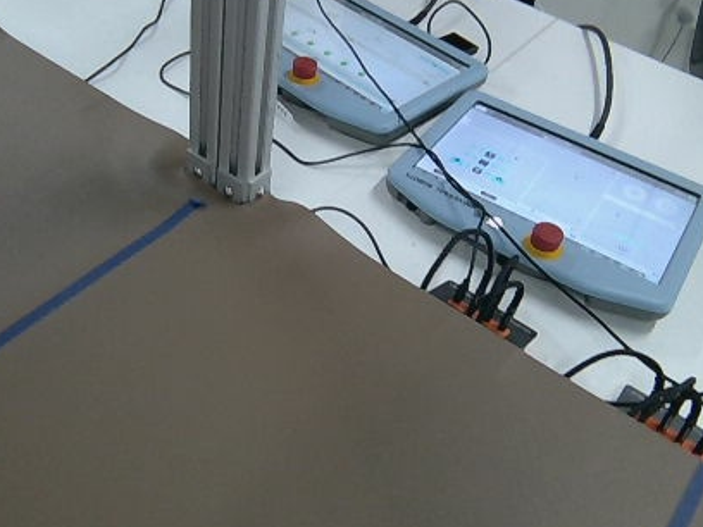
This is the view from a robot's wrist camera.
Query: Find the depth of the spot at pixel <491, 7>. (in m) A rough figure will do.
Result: 1.16 meters
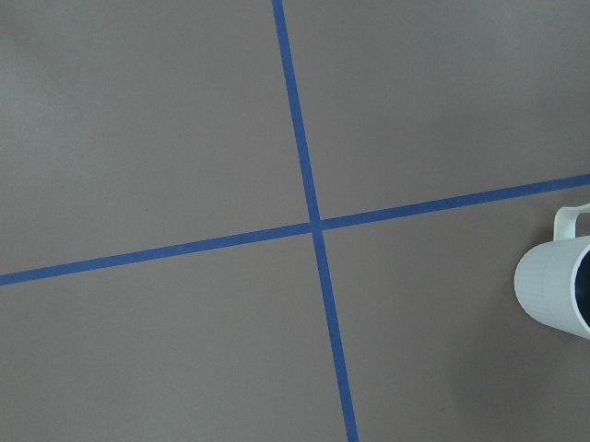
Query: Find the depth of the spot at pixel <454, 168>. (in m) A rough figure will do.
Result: 0.40 meters
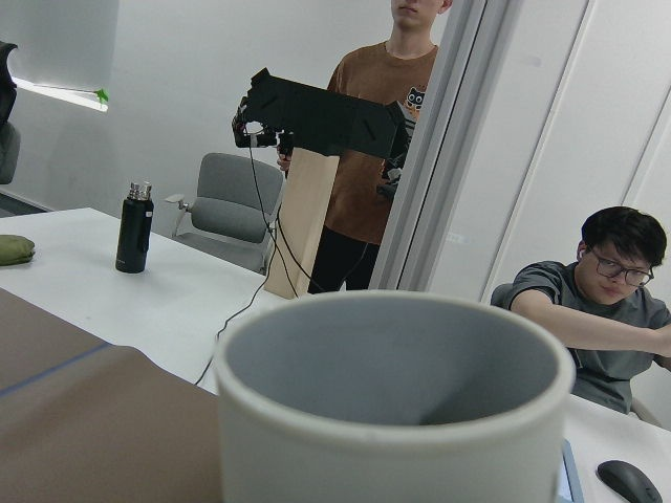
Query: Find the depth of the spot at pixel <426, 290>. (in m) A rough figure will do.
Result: 0.51 meters
